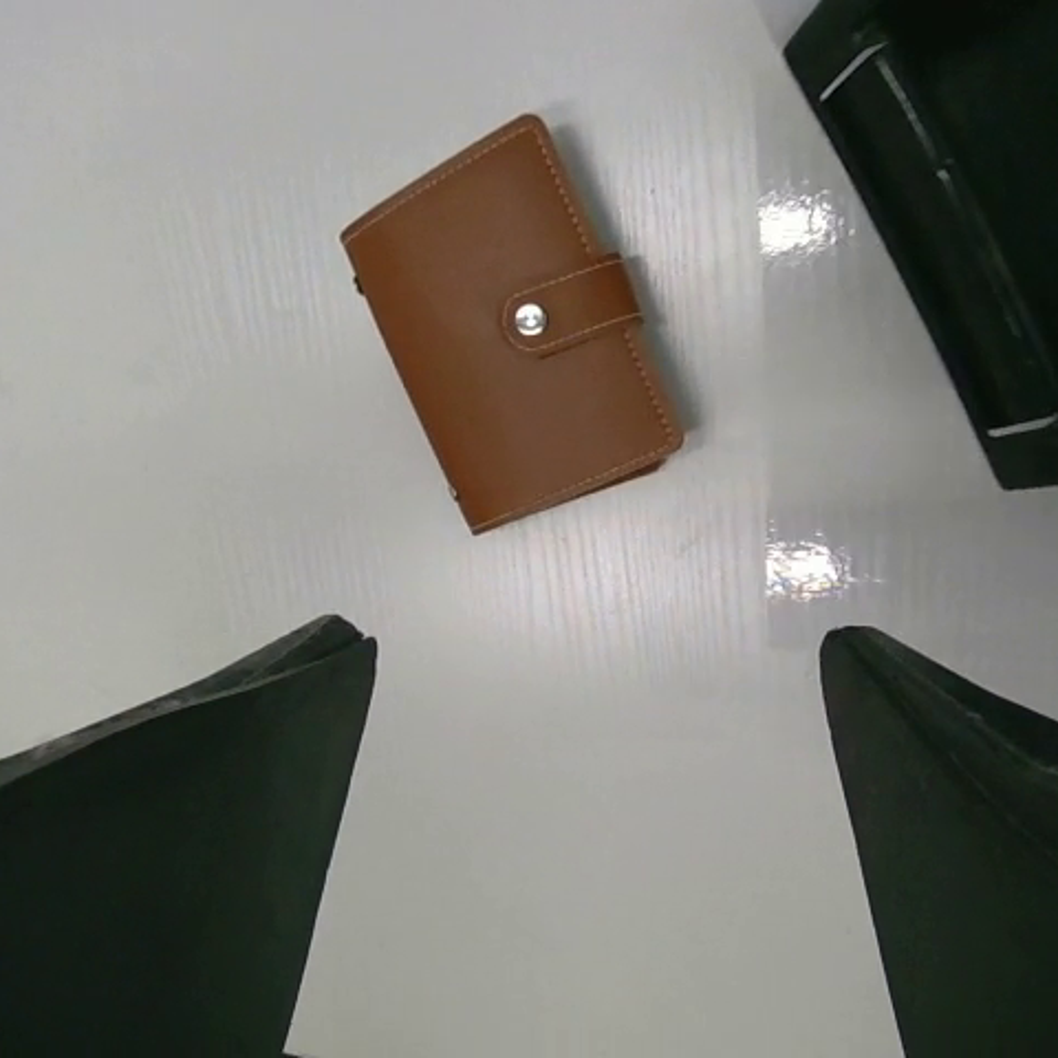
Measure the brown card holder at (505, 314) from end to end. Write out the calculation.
True size ~ 10.8 cm
Edges: (441, 166), (590, 491)
Apparent size = sqrt((590 - 441)**2 + (491 - 166)**2) = 358 px
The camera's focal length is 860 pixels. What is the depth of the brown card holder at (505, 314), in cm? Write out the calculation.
Distance = focal length * true size / apparent size = 860 * 10.8 / 358 = 25.9 cm
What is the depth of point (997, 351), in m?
0.205
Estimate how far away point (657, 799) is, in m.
0.314
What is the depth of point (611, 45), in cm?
24.8
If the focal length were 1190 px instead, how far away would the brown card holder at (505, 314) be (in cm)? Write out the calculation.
Distance = focal length * true size / apparent size = 1190 * 10.8 / 358 = 35.9 cm
